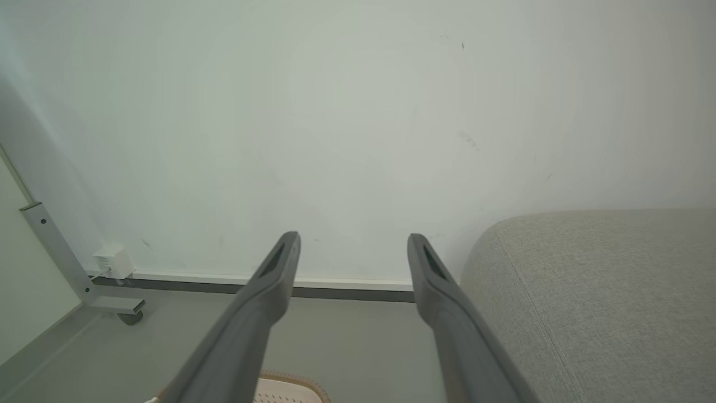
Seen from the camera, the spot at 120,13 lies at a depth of 509 millimetres.
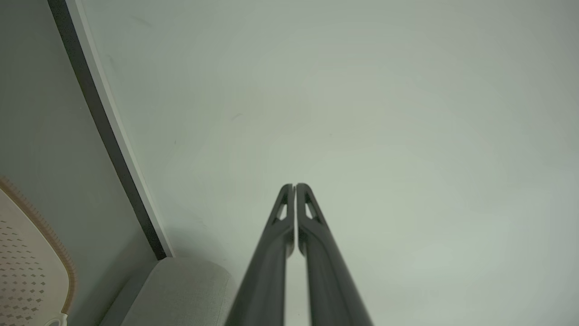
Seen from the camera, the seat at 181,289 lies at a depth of 585 millimetres.
